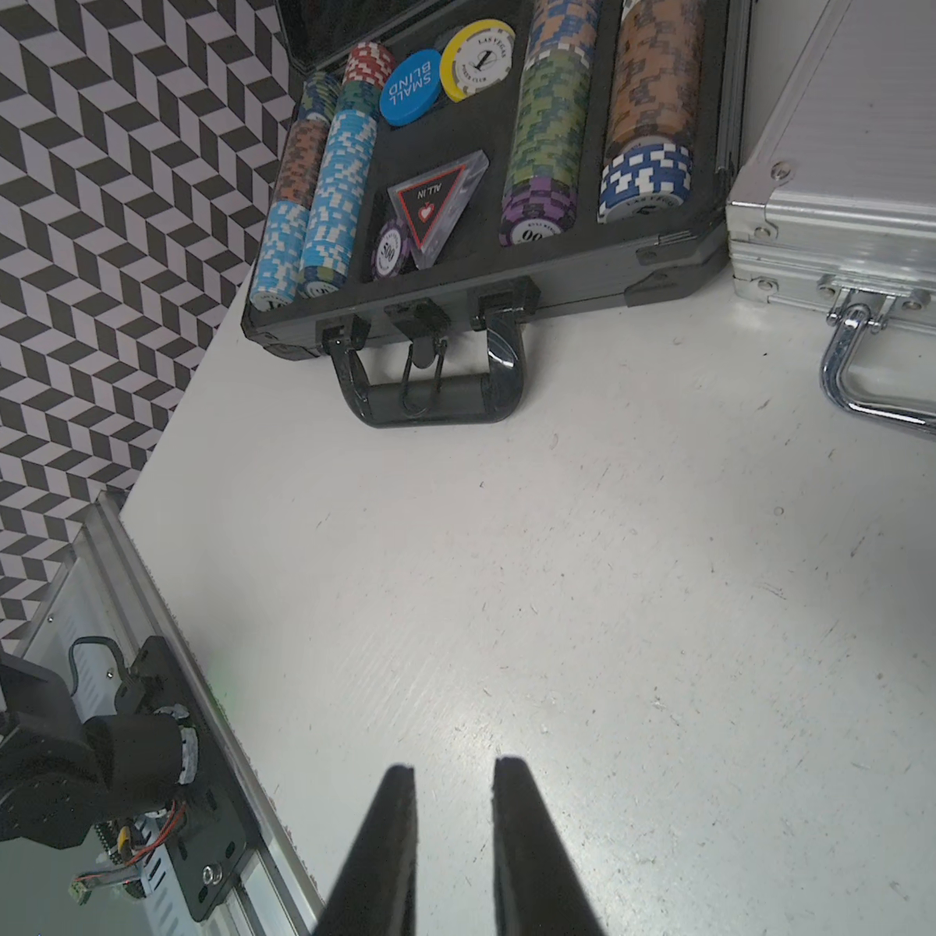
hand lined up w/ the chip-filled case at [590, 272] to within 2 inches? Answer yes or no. no
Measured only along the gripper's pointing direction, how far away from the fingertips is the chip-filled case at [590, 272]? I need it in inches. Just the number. 8.5
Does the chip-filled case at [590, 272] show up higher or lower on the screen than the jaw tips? higher
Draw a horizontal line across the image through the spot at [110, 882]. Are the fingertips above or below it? above
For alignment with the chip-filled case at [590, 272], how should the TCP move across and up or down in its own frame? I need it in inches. right by 3.5, up by 2.2
